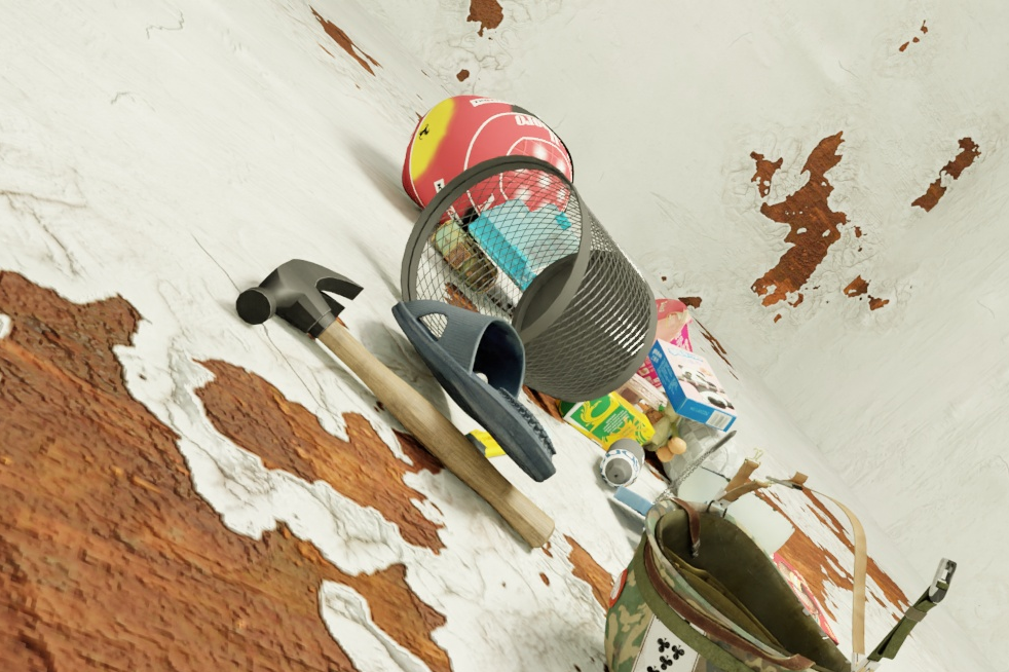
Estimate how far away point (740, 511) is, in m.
1.15
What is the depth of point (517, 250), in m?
1.23
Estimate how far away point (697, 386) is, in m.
1.30
